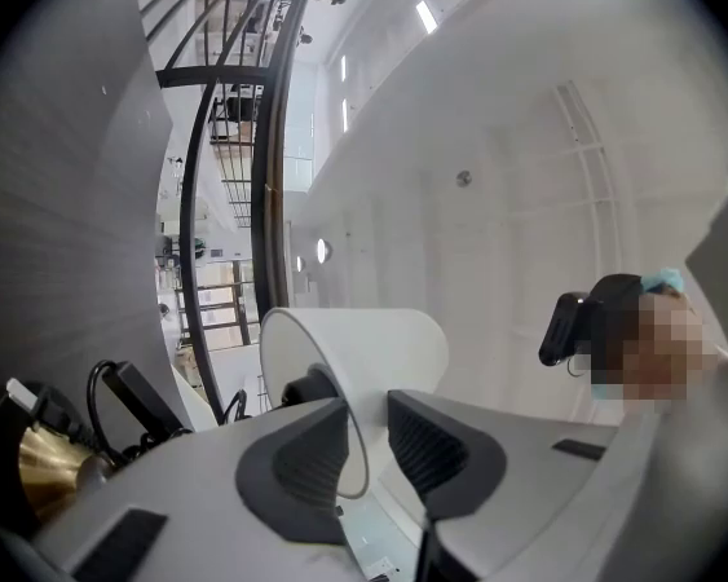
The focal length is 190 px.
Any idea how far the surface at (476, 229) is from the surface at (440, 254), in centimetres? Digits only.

68.4

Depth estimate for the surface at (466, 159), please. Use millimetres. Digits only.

2194

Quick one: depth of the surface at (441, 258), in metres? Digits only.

2.857

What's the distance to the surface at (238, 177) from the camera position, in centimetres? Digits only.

322.5

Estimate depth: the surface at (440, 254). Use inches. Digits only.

112.7

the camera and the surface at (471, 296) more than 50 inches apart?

yes

